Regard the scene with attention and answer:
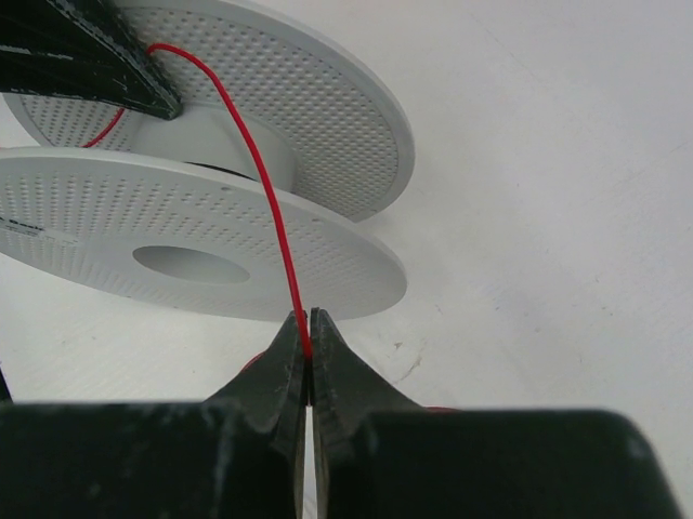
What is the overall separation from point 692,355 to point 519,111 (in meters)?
0.202

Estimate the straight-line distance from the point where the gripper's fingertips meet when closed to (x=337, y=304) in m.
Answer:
0.067

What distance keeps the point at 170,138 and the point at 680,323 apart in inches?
12.79

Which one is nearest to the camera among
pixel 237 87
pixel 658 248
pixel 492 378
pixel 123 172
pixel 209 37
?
pixel 123 172

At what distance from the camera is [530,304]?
1.030 ft

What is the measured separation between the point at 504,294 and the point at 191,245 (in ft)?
0.727

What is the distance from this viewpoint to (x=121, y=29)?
0.147m

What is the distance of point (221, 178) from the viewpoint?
12.3 centimetres

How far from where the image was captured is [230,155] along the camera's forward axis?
19.4cm

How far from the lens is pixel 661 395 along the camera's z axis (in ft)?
0.968

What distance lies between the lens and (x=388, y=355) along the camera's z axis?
0.300 m

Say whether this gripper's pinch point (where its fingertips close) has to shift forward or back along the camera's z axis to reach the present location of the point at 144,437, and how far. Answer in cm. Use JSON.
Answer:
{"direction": "back", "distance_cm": 11.9}

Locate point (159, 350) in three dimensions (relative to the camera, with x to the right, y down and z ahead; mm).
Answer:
(-125, 60, 300)

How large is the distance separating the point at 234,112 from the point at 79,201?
0.243ft

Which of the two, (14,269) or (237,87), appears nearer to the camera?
(237,87)

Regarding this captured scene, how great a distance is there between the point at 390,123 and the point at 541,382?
198mm

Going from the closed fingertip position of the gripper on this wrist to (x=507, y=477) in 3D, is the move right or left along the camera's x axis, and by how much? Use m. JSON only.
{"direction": "right", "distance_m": 0.024}

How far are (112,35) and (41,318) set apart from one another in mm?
241

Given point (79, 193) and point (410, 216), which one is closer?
point (79, 193)

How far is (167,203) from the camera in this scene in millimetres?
135

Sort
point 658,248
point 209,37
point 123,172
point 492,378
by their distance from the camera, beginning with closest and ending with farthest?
point 123,172, point 209,37, point 492,378, point 658,248

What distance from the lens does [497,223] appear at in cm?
33.4

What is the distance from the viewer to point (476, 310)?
12.26 inches

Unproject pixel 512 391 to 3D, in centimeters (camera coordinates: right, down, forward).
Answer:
(10.1, 8.2, 29.4)

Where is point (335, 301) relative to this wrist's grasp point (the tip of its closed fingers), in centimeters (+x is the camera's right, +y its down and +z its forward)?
(0.7, 0.1, 6.2)

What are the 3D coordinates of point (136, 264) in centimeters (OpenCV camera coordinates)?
(-8.8, 0.2, 18.8)

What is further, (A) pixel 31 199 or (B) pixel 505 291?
(B) pixel 505 291
